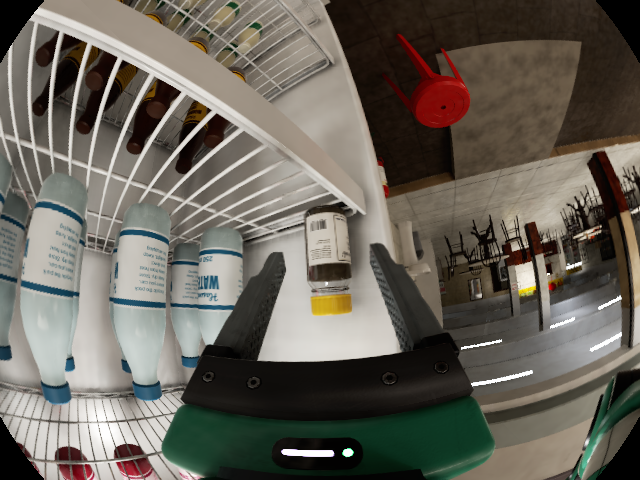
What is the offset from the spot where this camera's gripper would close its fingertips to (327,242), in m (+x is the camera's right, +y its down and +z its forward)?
(0.001, -0.011, 0.029)

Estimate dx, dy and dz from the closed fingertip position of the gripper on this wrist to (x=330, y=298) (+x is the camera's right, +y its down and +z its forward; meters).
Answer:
(0.004, 0.037, 0.018)

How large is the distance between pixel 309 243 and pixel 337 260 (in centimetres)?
3.1

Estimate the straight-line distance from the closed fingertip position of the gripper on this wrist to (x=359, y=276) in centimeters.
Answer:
7.5

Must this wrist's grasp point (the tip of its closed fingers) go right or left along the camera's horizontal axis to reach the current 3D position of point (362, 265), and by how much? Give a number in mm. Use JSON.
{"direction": "right", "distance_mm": 40}

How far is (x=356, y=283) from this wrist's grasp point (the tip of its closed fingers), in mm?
77

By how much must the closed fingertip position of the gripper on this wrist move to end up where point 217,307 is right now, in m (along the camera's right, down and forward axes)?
(-0.117, 0.060, 0.046)

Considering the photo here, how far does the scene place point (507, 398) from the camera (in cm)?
126.1

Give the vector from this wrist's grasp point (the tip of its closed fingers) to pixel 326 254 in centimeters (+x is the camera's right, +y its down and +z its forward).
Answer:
(0.0, -0.1, 2.6)

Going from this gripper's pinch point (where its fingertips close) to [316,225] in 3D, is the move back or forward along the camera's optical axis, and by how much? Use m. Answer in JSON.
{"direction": "forward", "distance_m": 0.036}

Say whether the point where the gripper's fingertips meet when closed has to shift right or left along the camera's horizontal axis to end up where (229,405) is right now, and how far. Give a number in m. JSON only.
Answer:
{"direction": "left", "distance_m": 0.029}

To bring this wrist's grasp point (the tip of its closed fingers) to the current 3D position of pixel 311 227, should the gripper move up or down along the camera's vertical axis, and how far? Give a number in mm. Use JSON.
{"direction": "up", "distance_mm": 25}

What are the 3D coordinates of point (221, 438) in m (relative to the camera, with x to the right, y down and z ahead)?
(-0.023, 0.046, 0.033)

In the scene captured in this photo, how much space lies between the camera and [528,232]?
368.5 cm

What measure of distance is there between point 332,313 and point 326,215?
0.292 ft

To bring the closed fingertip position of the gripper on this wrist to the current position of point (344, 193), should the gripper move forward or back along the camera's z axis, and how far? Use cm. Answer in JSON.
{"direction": "forward", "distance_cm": 2.3}

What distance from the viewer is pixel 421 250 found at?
3.607 meters

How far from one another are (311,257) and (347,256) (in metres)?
0.033

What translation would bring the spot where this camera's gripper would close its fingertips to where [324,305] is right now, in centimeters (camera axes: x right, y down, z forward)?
(-0.1, 4.3, 1.8)

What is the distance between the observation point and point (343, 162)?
270mm
